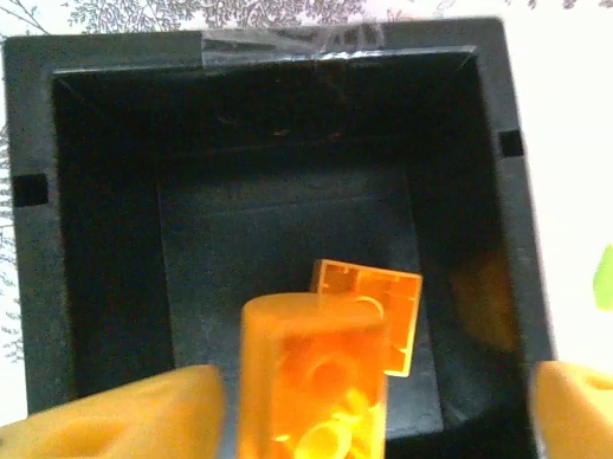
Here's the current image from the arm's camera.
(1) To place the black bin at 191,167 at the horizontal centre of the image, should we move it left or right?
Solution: right
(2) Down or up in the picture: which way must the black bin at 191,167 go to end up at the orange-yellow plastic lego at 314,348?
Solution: down
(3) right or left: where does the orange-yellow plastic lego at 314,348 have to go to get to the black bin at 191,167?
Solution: left
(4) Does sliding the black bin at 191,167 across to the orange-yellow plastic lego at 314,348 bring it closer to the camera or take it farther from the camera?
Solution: closer
